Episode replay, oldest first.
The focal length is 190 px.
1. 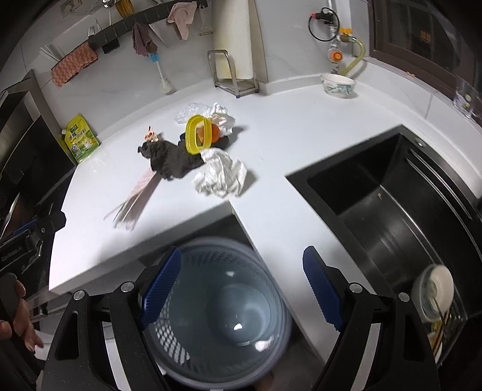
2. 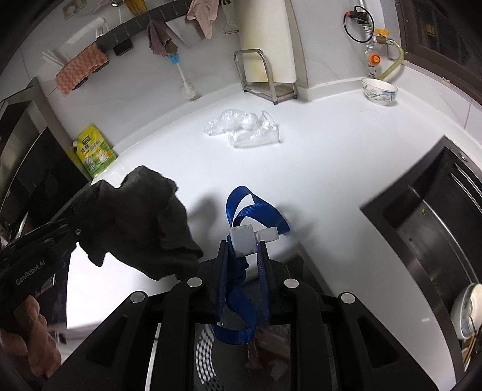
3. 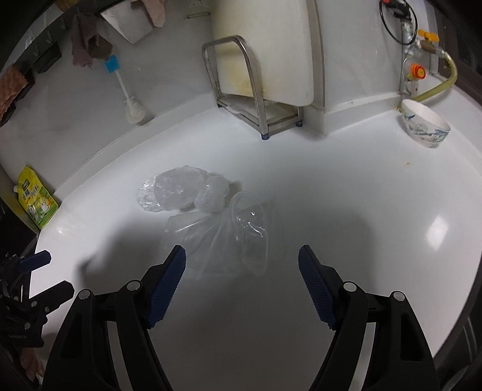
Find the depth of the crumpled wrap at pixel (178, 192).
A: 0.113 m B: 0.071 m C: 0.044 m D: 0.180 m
D
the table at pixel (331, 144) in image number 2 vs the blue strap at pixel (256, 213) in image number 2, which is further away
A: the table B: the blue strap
A
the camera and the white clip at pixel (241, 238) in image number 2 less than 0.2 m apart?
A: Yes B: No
A
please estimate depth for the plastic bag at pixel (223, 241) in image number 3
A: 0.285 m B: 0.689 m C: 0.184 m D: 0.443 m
C
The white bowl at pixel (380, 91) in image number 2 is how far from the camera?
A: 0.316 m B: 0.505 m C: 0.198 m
A
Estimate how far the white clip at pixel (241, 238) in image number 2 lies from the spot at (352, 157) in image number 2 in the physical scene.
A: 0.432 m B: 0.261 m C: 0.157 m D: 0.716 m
B
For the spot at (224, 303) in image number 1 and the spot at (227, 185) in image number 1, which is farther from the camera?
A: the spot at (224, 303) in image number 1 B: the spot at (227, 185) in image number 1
A
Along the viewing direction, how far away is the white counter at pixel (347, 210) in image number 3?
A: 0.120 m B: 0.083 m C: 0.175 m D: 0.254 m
C
